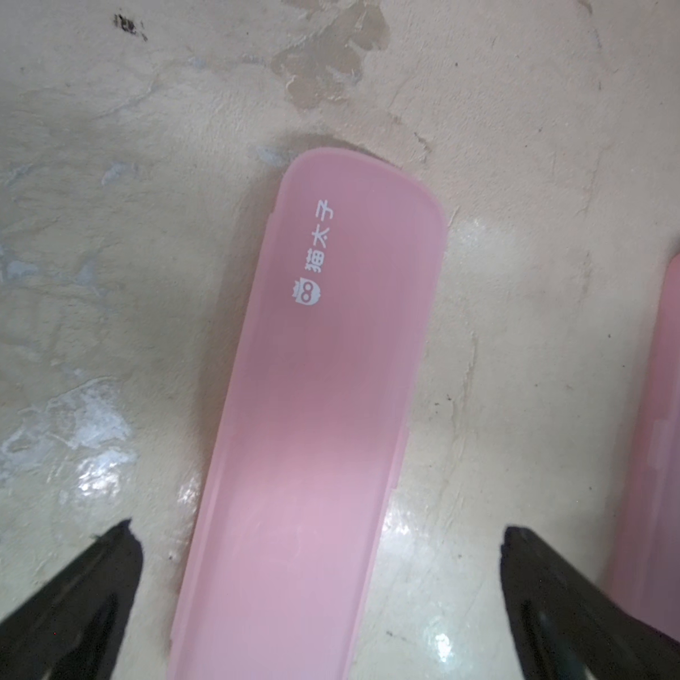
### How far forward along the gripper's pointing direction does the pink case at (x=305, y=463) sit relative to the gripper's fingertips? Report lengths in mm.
Close to 48mm.

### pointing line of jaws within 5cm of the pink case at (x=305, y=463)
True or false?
true

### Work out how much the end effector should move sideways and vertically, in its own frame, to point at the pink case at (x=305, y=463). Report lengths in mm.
You'd move 9mm left and 21mm down.

